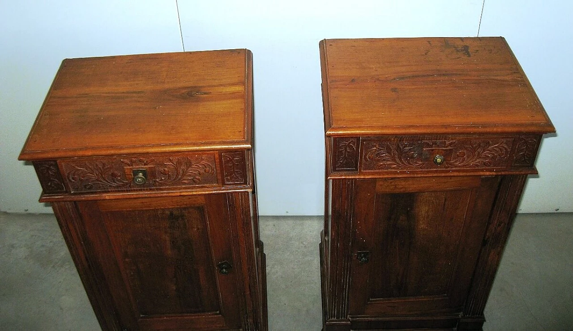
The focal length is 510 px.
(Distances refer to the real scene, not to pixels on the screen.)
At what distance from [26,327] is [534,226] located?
2.07m

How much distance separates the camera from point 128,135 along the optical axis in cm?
123

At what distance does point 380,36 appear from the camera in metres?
1.76

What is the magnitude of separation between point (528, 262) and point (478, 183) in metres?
0.89

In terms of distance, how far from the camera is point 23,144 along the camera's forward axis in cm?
206

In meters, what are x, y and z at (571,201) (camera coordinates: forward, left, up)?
(2.22, -1.25, -0.16)

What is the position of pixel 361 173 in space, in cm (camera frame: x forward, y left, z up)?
(131, -19, -2)

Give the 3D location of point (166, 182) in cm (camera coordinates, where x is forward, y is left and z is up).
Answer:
(127, 30, -4)

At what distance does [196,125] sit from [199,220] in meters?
0.28

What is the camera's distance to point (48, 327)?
1837mm

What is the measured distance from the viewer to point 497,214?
143 centimetres

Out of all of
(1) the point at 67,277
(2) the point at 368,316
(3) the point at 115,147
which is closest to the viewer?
(3) the point at 115,147

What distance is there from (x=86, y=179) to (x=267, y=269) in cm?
97

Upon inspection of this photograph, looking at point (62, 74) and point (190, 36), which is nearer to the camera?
point (62, 74)

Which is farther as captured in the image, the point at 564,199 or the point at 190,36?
the point at 564,199

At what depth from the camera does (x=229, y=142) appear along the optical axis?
1.20 m

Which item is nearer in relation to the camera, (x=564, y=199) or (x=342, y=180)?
(x=342, y=180)

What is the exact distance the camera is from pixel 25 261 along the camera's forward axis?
208 cm

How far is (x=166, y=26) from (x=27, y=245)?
115 centimetres

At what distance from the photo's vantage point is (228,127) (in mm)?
1239

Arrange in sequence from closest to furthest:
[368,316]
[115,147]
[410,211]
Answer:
[115,147], [410,211], [368,316]

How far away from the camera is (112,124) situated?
4.17 feet

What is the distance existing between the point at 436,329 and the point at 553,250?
71 centimetres
